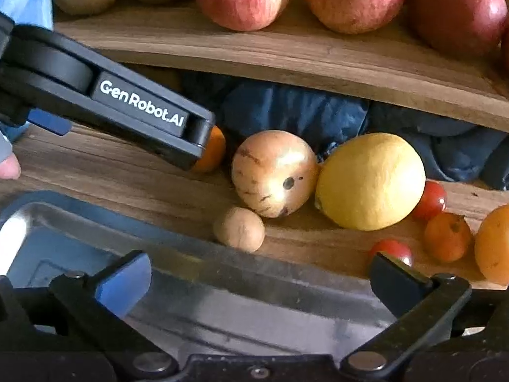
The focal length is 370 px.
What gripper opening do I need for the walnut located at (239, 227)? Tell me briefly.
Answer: It's about 0.028 m across.
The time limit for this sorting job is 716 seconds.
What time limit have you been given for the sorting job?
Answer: The time limit is 716 seconds.
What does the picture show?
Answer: A gripper is held over a metal tray in front of wooden shelves holding various round fruits, with dark blue fabric behind them and another black arm reaching in from the left.
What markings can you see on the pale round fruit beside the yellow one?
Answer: It has dark streaks and a dark round spot.
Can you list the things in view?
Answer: Metal tray, walnut, yellow fruit, pale streaked fruit, small red and orange fruits, red fruits on the upper shelf, dark blue fabric, wooden shelves, black arm
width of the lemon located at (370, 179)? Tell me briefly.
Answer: 0.054 m wide.
